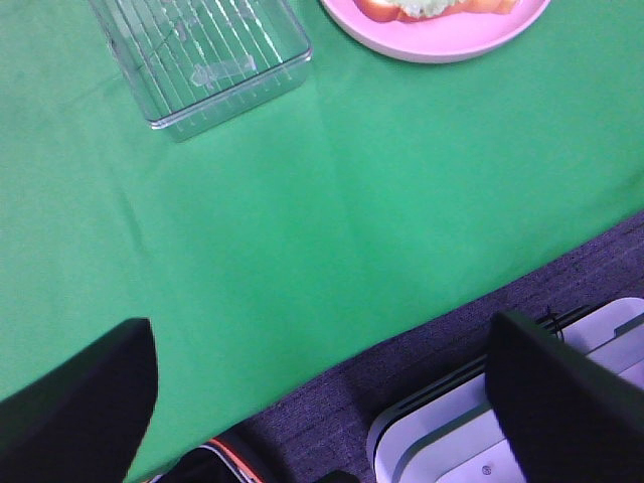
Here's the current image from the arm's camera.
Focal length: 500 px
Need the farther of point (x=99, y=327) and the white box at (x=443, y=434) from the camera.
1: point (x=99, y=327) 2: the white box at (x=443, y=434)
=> 2
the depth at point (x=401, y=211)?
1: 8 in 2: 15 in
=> 2
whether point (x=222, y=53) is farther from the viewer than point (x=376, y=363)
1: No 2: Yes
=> 1
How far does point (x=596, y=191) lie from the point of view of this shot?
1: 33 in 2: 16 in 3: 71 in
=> 2
